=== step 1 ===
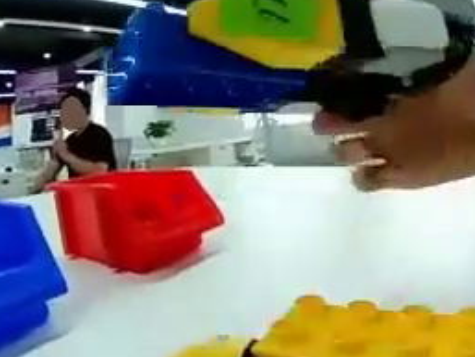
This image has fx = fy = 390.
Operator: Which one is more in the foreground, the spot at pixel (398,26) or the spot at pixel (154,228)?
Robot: spot at pixel (398,26)
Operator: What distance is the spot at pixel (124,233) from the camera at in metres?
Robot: 0.351
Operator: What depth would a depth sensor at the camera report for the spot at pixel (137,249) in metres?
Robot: 0.348
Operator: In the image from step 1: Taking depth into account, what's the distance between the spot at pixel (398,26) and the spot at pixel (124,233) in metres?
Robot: 0.292
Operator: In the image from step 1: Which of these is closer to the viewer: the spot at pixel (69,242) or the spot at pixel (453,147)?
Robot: spot at pixel (453,147)
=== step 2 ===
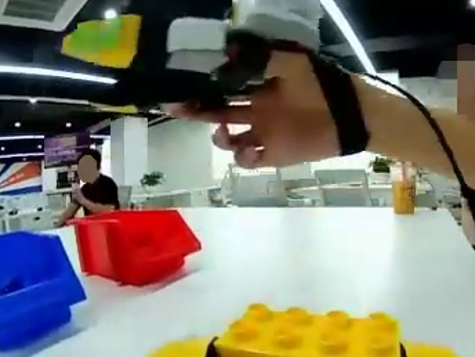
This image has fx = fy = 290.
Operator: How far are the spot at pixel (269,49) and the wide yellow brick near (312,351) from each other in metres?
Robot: 0.170
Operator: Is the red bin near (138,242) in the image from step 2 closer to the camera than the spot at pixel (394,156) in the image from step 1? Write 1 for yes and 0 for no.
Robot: 0
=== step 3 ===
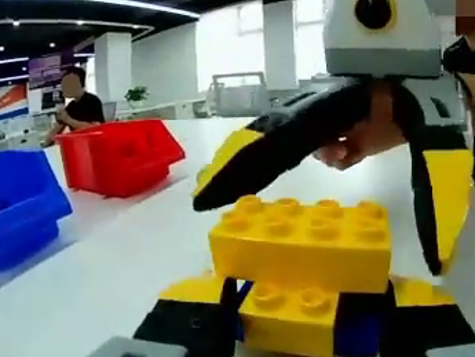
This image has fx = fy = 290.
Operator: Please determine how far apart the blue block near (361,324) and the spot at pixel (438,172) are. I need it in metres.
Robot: 0.066
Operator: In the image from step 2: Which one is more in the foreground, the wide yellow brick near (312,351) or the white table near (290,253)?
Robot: wide yellow brick
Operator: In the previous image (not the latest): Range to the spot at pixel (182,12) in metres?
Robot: 2.866
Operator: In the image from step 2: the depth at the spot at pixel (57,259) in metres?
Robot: 0.257
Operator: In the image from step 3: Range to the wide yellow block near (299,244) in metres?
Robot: 0.090
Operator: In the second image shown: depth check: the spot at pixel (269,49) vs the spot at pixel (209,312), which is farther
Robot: spot at pixel (209,312)
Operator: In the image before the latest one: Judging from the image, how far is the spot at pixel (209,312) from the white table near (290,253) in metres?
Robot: 0.204
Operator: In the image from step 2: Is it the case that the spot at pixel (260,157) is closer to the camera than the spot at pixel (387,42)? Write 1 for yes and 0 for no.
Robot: 1
